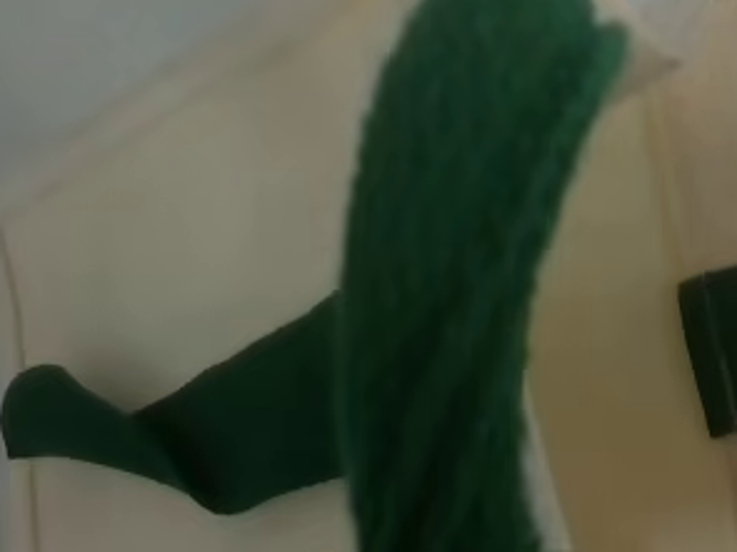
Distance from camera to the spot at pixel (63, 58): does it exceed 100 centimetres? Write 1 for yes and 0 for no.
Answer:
0
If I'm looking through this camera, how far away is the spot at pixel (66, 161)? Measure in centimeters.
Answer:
Roughly 46.9 centimetres
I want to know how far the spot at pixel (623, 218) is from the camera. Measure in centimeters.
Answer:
Roughly 44.3 centimetres
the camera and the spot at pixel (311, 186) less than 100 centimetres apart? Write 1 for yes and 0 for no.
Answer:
1
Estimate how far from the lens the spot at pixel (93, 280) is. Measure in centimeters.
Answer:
Roughly 46.1 centimetres
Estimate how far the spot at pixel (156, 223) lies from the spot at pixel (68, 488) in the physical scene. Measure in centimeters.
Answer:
Roughly 8.3 centimetres
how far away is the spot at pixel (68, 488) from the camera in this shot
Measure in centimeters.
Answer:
Roughly 45.4 centimetres
